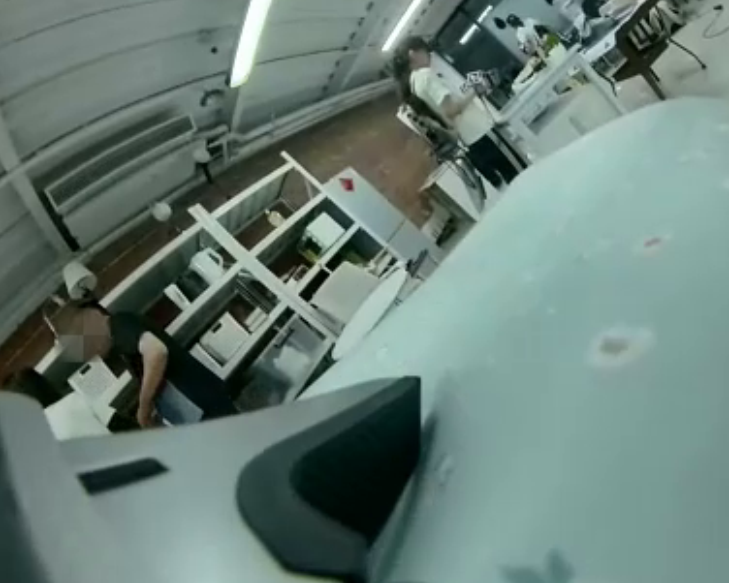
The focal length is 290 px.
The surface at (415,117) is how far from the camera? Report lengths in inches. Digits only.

58

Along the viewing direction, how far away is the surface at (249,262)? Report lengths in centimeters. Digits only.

215

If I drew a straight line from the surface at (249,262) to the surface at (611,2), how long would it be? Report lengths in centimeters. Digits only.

462

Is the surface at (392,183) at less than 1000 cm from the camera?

Yes.

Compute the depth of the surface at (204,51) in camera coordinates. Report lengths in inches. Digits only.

72

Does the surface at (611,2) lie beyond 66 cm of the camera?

Yes.

